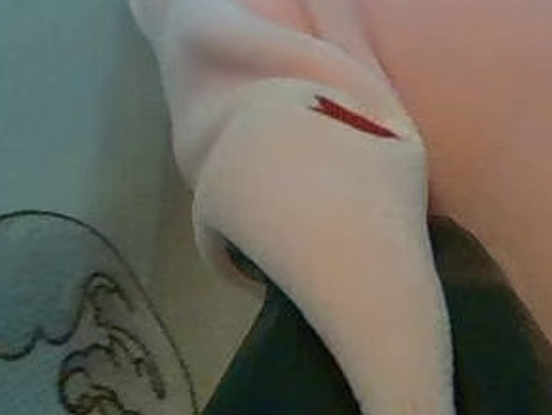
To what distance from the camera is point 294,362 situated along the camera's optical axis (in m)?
0.064

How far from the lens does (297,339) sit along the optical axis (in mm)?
66

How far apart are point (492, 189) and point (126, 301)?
0.331ft

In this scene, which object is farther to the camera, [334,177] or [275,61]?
[275,61]

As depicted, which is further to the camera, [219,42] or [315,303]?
[219,42]

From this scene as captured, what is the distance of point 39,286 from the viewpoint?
15.5 centimetres

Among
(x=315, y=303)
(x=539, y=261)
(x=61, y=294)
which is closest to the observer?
(x=315, y=303)

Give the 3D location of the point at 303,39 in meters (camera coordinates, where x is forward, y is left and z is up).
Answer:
(0.097, -0.004, 0.021)

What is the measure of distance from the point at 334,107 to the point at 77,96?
0.405 ft

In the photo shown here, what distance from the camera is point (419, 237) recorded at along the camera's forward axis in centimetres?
7.1

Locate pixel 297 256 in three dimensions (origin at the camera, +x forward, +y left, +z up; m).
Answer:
(0.069, -0.002, -0.004)

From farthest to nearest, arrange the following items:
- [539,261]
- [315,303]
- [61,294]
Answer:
1. [61,294]
2. [539,261]
3. [315,303]

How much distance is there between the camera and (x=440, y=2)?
98 millimetres

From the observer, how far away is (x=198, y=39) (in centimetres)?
10.7

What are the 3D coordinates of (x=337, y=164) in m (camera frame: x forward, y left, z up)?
(0.077, -0.006, 0.004)

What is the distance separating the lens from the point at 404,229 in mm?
70

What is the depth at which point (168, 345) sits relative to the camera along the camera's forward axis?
169mm

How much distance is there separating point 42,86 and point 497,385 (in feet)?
0.505

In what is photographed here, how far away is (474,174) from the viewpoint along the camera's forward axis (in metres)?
0.092
